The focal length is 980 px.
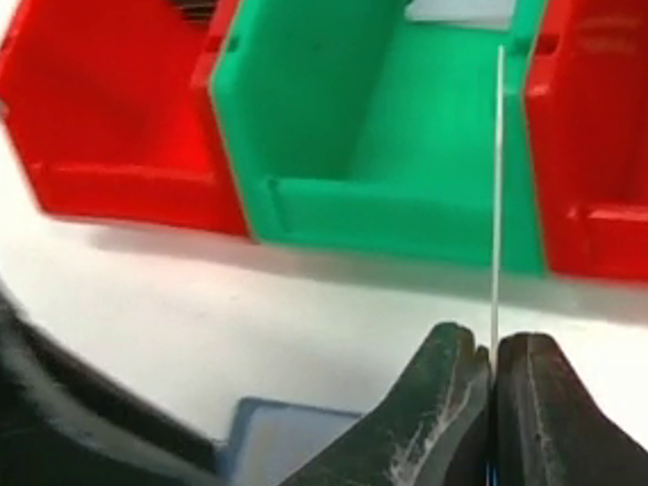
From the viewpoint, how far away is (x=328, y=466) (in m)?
0.09

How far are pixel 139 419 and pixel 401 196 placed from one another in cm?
10.8

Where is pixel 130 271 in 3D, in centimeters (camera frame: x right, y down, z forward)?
(-8.1, 1.2, 44.9)

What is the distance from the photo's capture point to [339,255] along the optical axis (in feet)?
1.28

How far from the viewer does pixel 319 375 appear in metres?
0.38

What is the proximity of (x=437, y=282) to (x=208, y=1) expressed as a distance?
18.0cm

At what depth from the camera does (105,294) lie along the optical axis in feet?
1.48

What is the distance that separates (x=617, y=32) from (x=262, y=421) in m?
0.20

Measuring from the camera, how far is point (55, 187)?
0.43m

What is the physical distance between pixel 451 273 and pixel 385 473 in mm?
278

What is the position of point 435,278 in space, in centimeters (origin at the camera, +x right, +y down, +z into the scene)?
(4.2, 1.3, 36.5)

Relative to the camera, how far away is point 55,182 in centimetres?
42.8

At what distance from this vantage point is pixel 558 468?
0.09 m

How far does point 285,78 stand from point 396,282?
8.6 cm

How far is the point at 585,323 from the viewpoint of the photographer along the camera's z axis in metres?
0.33

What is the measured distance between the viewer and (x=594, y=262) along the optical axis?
0.29 metres

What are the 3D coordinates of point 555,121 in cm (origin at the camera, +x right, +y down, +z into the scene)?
(6.7, -3.5, 27.5)
